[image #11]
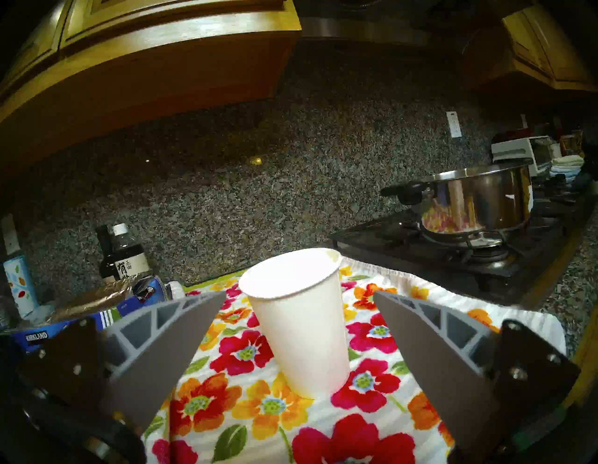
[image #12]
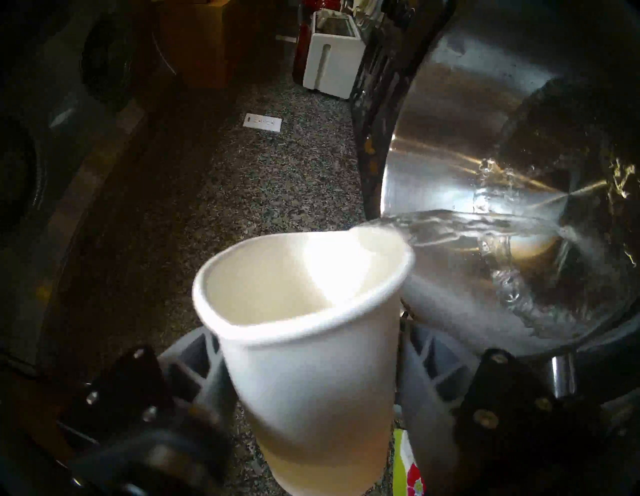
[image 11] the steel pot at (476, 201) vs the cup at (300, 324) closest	The cup.
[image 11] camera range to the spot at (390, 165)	77 centimetres.
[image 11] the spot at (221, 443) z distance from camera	14 centimetres.
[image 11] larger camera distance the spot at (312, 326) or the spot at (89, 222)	The spot at (89, 222).
